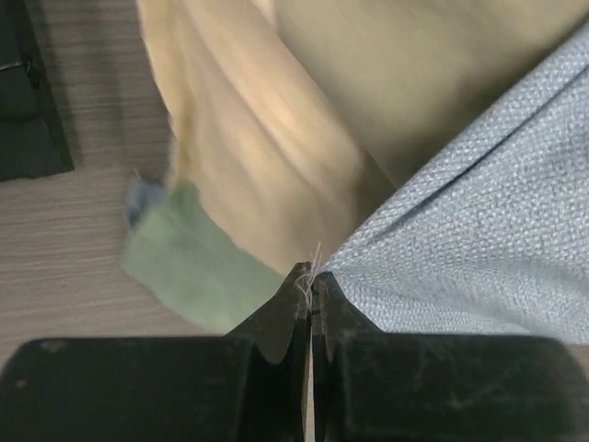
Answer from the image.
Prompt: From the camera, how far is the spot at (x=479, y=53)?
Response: 13.8 cm

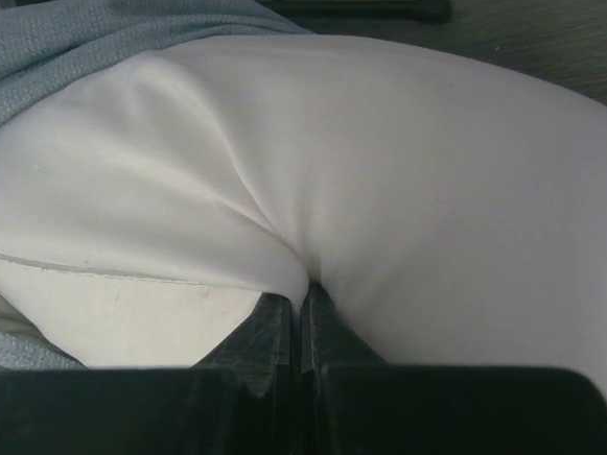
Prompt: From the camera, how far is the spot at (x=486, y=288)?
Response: 13.1 cm

